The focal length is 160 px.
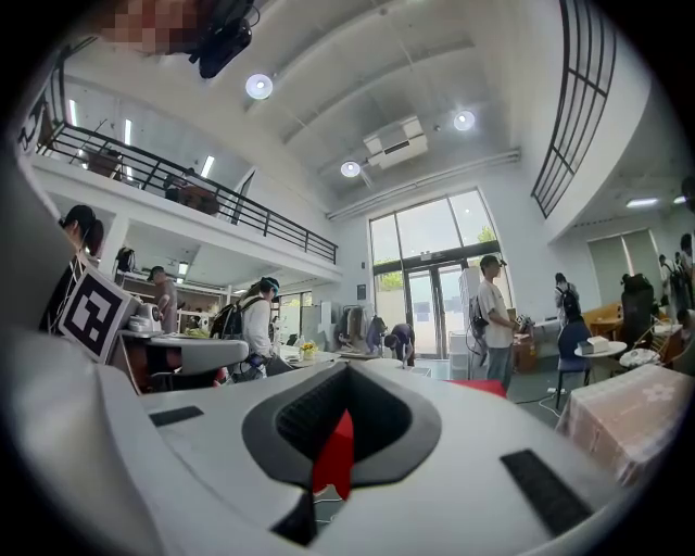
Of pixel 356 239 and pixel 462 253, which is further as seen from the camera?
pixel 356 239

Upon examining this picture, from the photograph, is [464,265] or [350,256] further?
[350,256]

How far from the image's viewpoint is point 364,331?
369.3cm

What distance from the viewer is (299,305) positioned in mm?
5259

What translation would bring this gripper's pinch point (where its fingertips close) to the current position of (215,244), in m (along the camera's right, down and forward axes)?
(-2.233, -0.575, 2.228)

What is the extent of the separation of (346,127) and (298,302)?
519.0 centimetres

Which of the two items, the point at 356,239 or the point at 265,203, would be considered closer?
the point at 265,203

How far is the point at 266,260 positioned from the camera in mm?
3044

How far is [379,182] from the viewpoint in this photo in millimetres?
4313

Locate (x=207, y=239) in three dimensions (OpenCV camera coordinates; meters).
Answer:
(-2.331, -0.605, 2.233)

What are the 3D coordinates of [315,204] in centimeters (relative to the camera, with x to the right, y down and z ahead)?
(-90.5, -205.1, 447.7)

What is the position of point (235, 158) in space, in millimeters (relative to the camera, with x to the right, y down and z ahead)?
(-2796, -2947, 3099)

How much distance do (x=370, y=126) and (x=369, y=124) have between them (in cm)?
6.5

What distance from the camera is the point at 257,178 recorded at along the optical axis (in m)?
3.251

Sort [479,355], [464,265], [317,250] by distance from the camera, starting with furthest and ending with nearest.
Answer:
[317,250] > [464,265] > [479,355]

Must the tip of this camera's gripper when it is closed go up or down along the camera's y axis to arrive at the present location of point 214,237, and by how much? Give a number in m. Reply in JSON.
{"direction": "up", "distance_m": 0.708}

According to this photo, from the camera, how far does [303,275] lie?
4163 millimetres

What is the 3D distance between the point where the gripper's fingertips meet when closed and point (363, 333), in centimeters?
383.1

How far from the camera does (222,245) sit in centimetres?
241.9

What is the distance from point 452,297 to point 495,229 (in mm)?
1850

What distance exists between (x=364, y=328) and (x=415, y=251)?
2.317 meters

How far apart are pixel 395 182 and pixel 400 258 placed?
2.107 metres

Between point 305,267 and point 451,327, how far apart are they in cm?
360.4

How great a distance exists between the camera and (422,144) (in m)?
2.994

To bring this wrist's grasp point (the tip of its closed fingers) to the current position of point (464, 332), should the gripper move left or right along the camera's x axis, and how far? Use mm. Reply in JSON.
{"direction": "right", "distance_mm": 2138}

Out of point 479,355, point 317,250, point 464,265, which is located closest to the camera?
point 479,355

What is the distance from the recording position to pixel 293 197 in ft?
13.051
